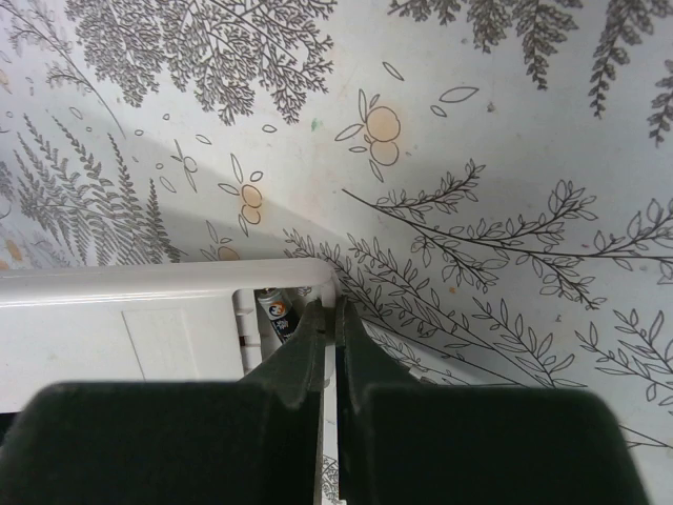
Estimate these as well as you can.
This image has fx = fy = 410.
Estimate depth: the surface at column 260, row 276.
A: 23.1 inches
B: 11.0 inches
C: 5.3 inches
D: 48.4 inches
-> C
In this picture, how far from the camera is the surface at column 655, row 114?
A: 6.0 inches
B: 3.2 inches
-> B
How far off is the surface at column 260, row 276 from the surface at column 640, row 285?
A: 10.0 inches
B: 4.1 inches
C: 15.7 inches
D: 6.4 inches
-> B
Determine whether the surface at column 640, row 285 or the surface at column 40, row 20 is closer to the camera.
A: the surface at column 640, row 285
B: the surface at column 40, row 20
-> A
